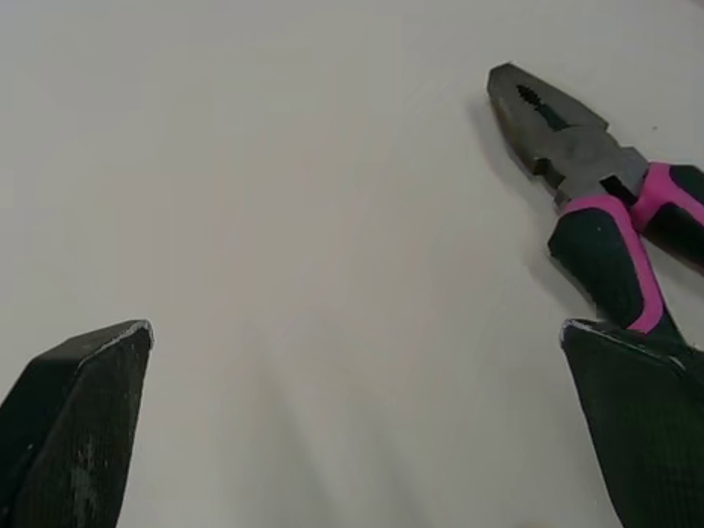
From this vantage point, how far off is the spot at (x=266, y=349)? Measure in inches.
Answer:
Approx. 7.0in.
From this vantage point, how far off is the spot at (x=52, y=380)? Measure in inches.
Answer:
Approx. 2.7in.
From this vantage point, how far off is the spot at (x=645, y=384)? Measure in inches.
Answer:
Approx. 3.2in.
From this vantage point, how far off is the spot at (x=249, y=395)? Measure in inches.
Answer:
Approx. 6.8in.
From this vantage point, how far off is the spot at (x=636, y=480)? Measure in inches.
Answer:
Approx. 3.2in.
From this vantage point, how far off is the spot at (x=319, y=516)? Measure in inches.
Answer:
Approx. 6.1in.
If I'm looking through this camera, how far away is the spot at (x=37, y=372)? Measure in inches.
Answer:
Approx. 2.7in.
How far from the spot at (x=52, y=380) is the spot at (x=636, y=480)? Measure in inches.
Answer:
Approx. 3.0in.
